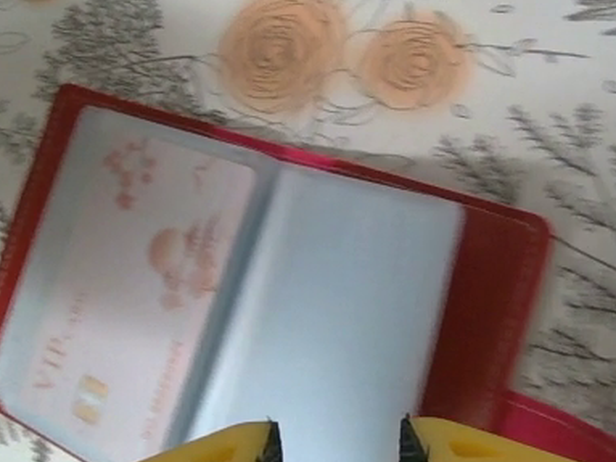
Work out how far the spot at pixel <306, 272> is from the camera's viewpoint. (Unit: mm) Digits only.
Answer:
163
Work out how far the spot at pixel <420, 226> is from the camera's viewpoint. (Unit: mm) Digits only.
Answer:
153
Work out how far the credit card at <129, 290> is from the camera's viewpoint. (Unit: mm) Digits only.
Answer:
181
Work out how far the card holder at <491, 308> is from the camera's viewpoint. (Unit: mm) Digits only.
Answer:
152
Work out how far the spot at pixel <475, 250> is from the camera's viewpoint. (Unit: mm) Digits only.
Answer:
156
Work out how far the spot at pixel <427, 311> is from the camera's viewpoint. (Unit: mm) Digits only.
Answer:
148
